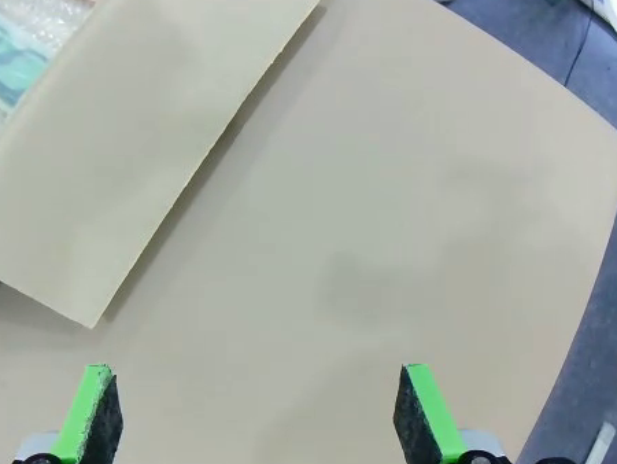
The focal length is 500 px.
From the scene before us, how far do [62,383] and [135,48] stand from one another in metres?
0.252

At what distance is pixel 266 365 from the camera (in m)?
0.358

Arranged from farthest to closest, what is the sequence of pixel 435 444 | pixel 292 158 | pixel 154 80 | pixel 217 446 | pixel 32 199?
1. pixel 292 158
2. pixel 217 446
3. pixel 154 80
4. pixel 32 199
5. pixel 435 444

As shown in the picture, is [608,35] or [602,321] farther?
[608,35]

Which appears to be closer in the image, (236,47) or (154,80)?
(154,80)

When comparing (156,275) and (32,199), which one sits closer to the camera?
(32,199)

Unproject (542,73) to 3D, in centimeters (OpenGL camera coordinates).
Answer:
(22.8, 15.6, -43.2)

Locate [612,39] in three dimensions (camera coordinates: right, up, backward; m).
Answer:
(1.177, 0.755, -1.569)

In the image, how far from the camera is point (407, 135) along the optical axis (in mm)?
400

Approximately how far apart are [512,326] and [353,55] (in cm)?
26.5

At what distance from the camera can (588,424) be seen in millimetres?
1315

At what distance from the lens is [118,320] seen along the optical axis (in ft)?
1.145

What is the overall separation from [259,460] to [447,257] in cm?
21.7

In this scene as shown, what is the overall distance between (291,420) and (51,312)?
203mm

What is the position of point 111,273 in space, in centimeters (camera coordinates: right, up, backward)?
(-13.6, -2.8, -32.4)

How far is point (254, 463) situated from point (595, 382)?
141.0cm

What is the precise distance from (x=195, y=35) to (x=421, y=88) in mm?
196

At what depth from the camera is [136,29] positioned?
301 mm

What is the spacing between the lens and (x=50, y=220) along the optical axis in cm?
29.0

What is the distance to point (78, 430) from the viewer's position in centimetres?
10.1

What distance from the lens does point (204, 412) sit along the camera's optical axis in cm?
34.7

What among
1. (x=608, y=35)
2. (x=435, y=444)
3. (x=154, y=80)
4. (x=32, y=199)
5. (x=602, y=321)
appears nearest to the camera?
(x=435, y=444)

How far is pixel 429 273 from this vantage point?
0.385 m
